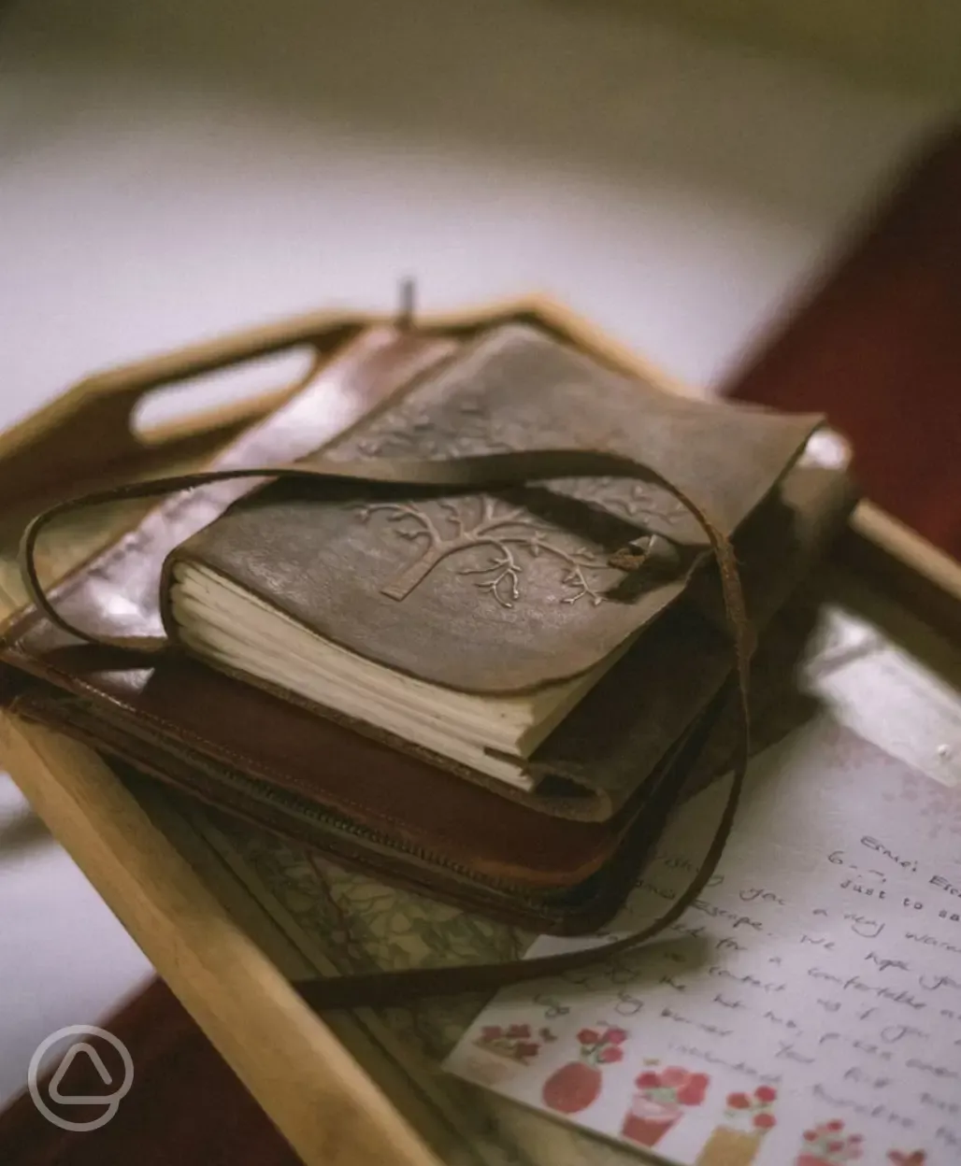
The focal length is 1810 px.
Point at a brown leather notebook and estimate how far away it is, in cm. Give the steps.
Position in the image: (475, 562)
Edges: (213, 664), (815, 418)
Apparent size = sqrt((815 - 213)^2 + (664 - 418)^2) = 650 px
Physical size ≈ 17.0 cm
Depth = focal length * physical size / apparent size = 1810 * 17.0 / 650 = 47.3 cm
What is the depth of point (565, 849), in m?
0.447
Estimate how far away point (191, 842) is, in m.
0.489
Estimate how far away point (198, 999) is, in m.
0.447
